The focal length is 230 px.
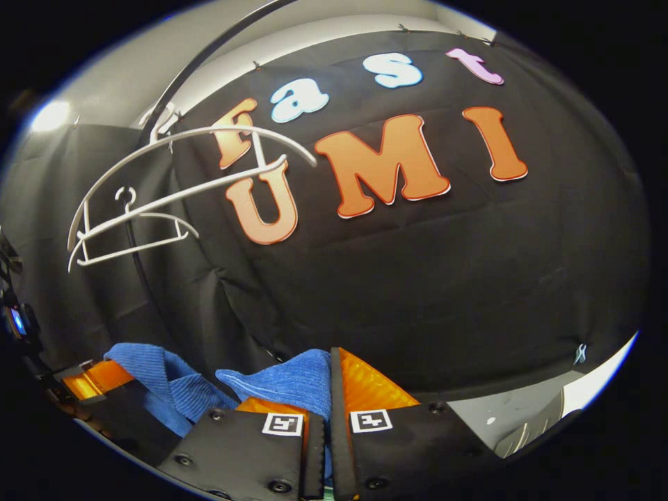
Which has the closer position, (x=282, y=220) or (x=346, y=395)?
(x=346, y=395)

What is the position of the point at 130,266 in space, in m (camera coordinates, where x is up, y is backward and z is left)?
(-0.071, -0.664, 0.884)

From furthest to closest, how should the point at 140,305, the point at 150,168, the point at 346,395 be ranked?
1. the point at 150,168
2. the point at 140,305
3. the point at 346,395

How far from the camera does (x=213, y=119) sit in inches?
29.47

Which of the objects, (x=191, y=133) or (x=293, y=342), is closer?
(x=191, y=133)

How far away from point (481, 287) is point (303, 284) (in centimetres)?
68.8

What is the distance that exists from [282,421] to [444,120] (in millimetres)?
877

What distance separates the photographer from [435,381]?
82.3 cm

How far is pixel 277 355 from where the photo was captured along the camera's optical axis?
1046 mm

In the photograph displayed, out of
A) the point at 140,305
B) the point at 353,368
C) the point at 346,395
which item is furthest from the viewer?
the point at 140,305

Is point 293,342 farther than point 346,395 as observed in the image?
Yes

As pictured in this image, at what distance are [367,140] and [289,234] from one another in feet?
1.578

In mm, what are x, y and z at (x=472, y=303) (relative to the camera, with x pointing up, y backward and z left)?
(-216, -695, -519)

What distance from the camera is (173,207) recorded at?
0.851 metres

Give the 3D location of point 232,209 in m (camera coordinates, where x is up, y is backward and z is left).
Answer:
(0.203, -0.862, 0.430)

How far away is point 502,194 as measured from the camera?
1.882 feet

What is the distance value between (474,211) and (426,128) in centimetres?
35.5

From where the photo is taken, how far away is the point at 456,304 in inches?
28.16

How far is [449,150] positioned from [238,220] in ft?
2.838

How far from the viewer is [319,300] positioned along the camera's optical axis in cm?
86.7

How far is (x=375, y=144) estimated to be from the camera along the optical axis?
0.667 m

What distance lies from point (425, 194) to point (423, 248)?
0.660 feet

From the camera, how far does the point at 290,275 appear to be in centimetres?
87.3
